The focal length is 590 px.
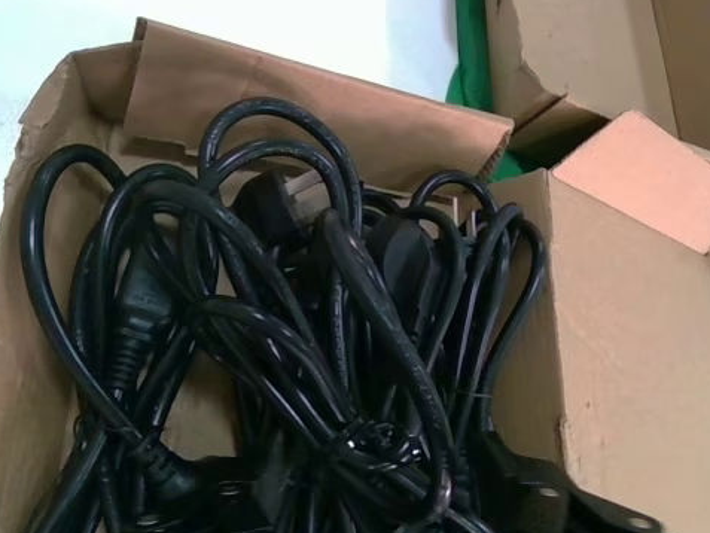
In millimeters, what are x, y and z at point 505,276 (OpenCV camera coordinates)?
(65, 4, 254)

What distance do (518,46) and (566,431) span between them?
19.0cm

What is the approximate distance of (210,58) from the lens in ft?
0.701

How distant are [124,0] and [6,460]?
20.7 centimetres

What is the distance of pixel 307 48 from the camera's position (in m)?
0.304

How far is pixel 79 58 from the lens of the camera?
0.200m

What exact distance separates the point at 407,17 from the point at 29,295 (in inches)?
10.31

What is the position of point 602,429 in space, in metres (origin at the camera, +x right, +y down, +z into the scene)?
(0.113, 0.074, 0.273)

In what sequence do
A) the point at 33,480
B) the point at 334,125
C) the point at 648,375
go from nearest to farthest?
the point at 33,480
the point at 334,125
the point at 648,375

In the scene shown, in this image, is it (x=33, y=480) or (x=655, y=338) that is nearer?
(x=33, y=480)

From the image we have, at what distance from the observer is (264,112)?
0.216 meters

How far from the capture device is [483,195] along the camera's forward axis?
280 millimetres

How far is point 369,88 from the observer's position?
24.0 centimetres

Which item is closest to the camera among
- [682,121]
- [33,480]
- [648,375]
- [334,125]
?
[33,480]

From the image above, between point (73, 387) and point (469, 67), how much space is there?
0.885 ft

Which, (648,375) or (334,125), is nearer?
(334,125)

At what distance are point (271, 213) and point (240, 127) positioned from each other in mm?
38

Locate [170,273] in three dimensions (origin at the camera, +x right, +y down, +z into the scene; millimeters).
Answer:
(-66, 2, 207)

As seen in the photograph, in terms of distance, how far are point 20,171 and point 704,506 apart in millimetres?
358

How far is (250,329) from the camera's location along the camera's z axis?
165 millimetres

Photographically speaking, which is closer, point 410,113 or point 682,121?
point 410,113

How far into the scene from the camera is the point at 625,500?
273 millimetres

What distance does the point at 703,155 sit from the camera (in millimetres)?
334
